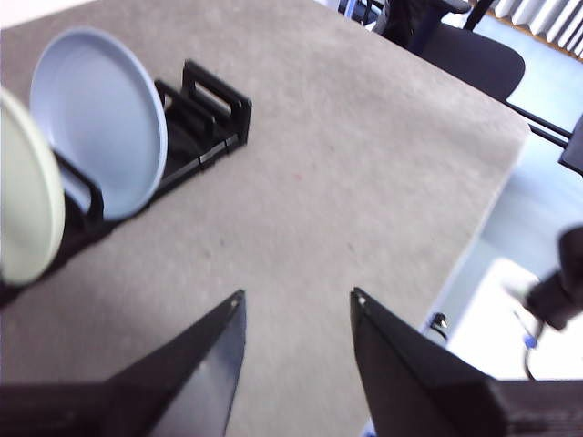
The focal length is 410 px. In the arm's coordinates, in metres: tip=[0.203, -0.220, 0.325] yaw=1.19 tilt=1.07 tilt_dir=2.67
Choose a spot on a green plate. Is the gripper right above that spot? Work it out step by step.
Green plate: at (26, 205)
Where the gripper would land: below the picture
Error right in the picture: about -0.222 m
Error up in the picture: about 0.198 m
Picture right, in the arm's axes = (cos(yaw), sin(yaw)) = (cos(1.19), sin(1.19)) = (0.372, 0.928)
Picture up, in the arm's axes = (-sin(yaw), cos(yaw)) = (-0.928, 0.372)
Move = error right * picture right + error up * picture up = -0.222 * (0.372, 0.928) + 0.198 * (-0.928, 0.372) = (-0.266, -0.132) m
Goal = tip + move = (0.203, -0.220) + (-0.266, -0.132) = (-0.063, -0.352) m
Length of the move = sqrt((-0.266)^2 + (-0.132)^2) = 0.297 m
Lined up (within 0.02 m)? 0.297 >= 0.02, so no
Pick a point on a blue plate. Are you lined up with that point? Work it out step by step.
Blue plate: at (101, 119)
Where the gripper would land: below the picture
Error right in the picture: about -0.185 m
Error up in the picture: about 0.314 m
Picture right, in the arm's axes = (cos(yaw), sin(yaw)) = (cos(1.19), sin(1.19)) = (0.372, 0.928)
Picture up, in the arm's axes = (-sin(yaw), cos(yaw)) = (-0.928, 0.372)
Move = error right * picture right + error up * picture up = -0.185 * (0.372, 0.928) + 0.314 * (-0.928, 0.372) = (-0.360, -0.055) m
Goal = tip + move = (0.203, -0.220) + (-0.360, -0.055) = (-0.157, -0.275) m
Length of the move = sqrt((-0.360)^2 + (-0.055)^2) = 0.364 m
Lined up (within 0.02 m)? 0.364 >= 0.02, so no
